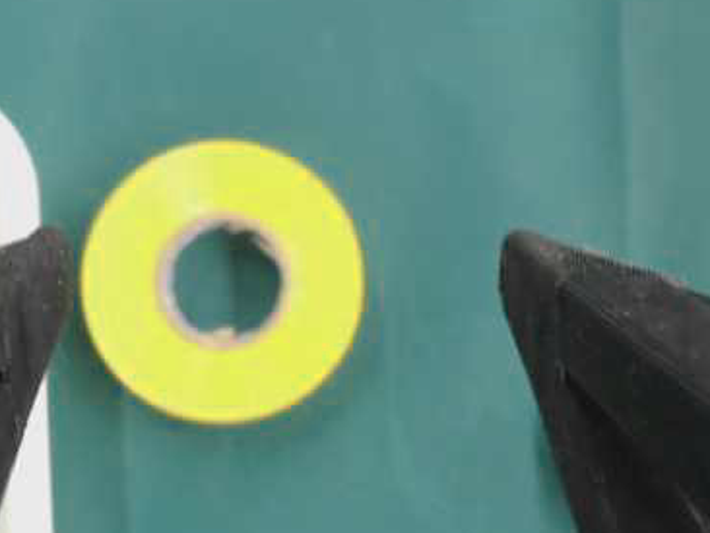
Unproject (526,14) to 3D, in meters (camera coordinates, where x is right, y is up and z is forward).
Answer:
(0.049, 0.071, 0.351)

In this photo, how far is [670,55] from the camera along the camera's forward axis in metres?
0.352

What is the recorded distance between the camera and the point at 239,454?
0.345 m

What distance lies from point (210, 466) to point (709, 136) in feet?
0.549

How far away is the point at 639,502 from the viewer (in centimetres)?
13.5

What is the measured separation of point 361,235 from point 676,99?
0.096 meters

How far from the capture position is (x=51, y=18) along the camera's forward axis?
1.130 ft

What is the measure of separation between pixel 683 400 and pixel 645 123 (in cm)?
25.1

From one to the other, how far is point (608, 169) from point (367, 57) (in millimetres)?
75

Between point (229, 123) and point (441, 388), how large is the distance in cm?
9.5

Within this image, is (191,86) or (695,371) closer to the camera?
(695,371)

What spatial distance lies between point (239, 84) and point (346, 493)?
118 mm

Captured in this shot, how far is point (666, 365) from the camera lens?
11.5cm

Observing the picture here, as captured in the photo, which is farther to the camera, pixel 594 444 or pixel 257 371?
pixel 257 371

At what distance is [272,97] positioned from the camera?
347 millimetres

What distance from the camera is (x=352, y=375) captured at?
34.7cm

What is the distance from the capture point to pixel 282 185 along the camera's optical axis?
327 millimetres

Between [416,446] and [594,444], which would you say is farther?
[416,446]

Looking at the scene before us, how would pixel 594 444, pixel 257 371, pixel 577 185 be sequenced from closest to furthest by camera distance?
pixel 594 444, pixel 257 371, pixel 577 185

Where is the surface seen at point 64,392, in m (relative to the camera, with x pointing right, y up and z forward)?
(-0.081, -0.035, 0.342)

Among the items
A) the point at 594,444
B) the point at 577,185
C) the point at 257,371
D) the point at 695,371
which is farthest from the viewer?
the point at 577,185

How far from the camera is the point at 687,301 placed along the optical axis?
130mm

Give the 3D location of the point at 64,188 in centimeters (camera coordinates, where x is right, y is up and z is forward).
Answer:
(-8.2, 2.2, 34.4)
